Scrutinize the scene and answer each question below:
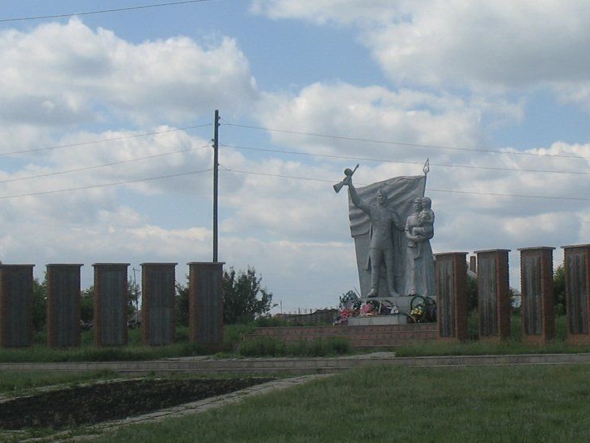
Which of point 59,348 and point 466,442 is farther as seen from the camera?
point 59,348

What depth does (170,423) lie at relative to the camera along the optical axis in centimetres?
1534

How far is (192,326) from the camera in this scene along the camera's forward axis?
33.9 m

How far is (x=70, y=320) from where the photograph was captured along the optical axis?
33.6 metres

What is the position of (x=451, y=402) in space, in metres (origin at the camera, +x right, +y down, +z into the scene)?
(2.22, 2.56, 16.23)

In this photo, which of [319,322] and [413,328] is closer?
[413,328]

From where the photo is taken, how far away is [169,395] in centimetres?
2012

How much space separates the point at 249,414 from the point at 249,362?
414 inches

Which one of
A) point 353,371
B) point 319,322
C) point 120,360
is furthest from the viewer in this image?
point 319,322

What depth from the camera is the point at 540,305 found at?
30.4 meters

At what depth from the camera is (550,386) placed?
57.3ft

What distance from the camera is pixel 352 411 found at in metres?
15.9

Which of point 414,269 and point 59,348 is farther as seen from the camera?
point 414,269

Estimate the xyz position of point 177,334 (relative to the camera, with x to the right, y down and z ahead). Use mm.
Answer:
(-3629, 3537, 36522)

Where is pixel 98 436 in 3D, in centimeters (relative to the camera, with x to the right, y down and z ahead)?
(-243, 268, 1469)

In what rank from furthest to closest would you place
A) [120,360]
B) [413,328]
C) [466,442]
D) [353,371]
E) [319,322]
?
[319,322] → [413,328] → [120,360] → [353,371] → [466,442]

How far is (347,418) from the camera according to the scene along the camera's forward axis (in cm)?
1523

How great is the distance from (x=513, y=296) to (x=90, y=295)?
1894cm

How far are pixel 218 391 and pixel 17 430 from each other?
552cm

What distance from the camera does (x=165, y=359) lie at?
29.7 meters

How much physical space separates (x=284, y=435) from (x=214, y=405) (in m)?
4.29

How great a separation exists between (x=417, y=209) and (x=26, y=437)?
2669cm

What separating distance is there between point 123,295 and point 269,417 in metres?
19.2
